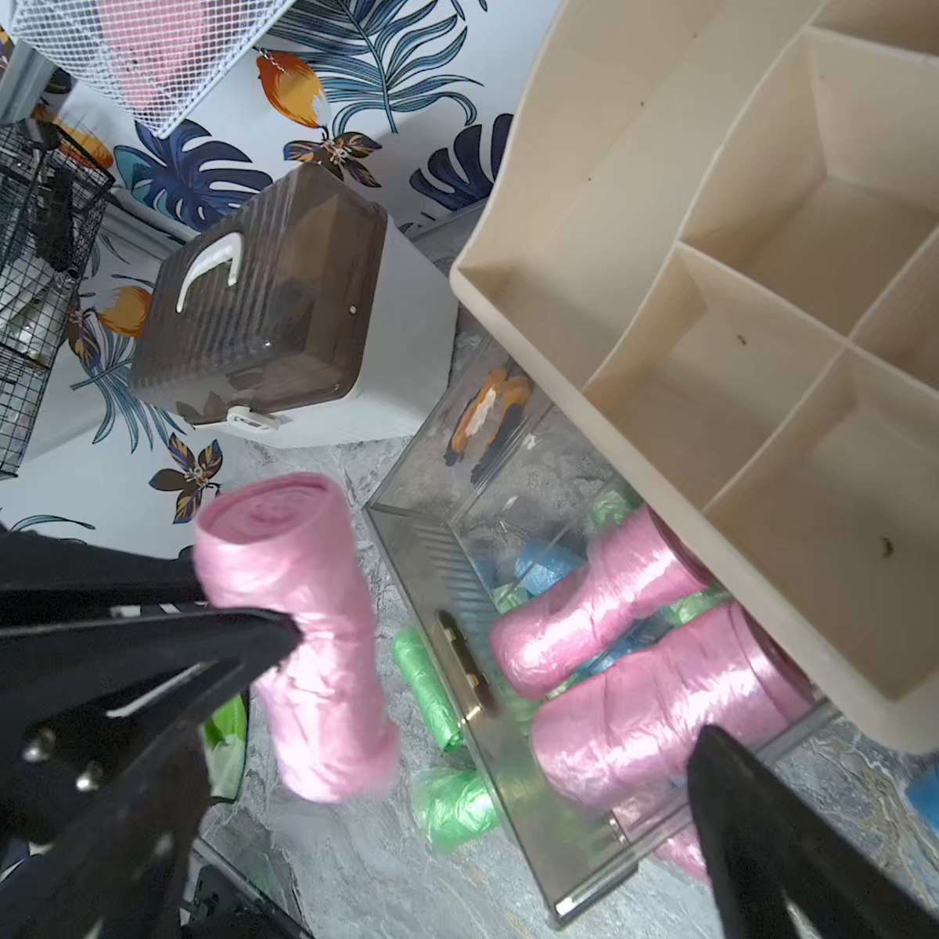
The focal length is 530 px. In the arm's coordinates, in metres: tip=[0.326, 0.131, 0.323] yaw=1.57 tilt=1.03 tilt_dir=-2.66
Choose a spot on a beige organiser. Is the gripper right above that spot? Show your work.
Beige organiser: pixel (843, 259)
Spot straight below the gripper: (665, 732)
Gap right in the image: about 0.082 m
Gap up in the image: about 0.120 m
Image right, in the arm's axes = (cos(yaw), sin(yaw)) = (cos(1.57), sin(1.57)) = (0.001, 1.000)
Image up, in the arm's axes = (-sin(yaw), cos(yaw)) = (-1.000, 0.001)
Move = gap right * image right + gap up * image up = 0.082 * (0.001, 1.000) + 0.120 * (-1.000, 0.001) = (-0.120, 0.082) m
New position = tip + move = (0.326, 0.131) + (-0.120, 0.082) = (0.206, 0.213) m
Distance to move = sqrt((-0.120)^2 + 0.082^2) = 0.145 m
Lined up (within 0.02 m)? 0.145 >= 0.02, so no
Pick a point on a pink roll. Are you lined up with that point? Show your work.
Pink roll: pixel (275, 539)
Spot straight below the gripper: (665, 732)
Gap right in the image: about -0.065 m
Gap up in the image: about 0.048 m
Image right, in the arm's axes = (cos(yaw), sin(yaw)) = (cos(1.57), sin(1.57)) = (0.001, 1.000)
Image up, in the arm's axes = (-sin(yaw), cos(yaw)) = (-1.000, 0.001)
Move = gap right * image right + gap up * image up = -0.065 * (0.001, 1.000) + 0.048 * (-1.000, 0.001) = (-0.048, -0.065) m
New position = tip + move = (0.326, 0.131) + (-0.048, -0.065) = (0.278, 0.066) m
Distance to move = sqrt((-0.048)^2 + (-0.065)^2) = 0.081 m
Lined up (within 0.02 m)? 0.081 >= 0.02, so no
